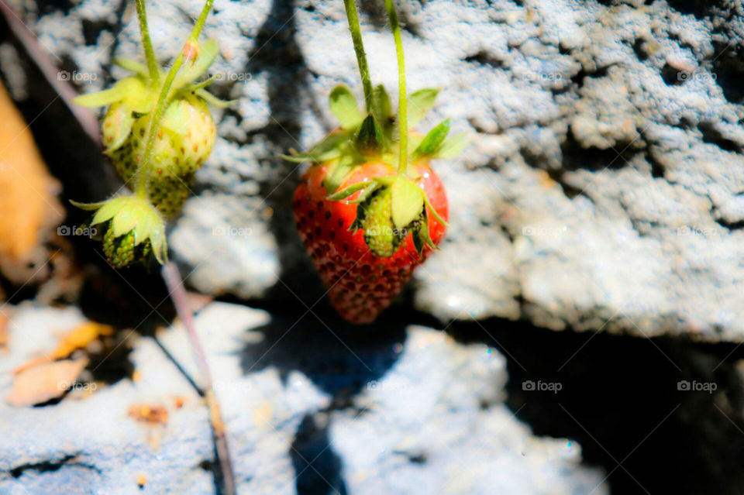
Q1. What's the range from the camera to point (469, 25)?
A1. approximately 13.3 centimetres

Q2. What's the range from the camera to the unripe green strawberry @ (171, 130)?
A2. approximately 11.9 centimetres

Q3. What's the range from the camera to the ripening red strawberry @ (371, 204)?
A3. approximately 11.3 centimetres

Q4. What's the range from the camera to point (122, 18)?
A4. approximately 13.1 centimetres

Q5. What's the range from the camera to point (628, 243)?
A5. approximately 14.0 centimetres

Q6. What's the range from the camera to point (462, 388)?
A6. approximately 15.2 centimetres

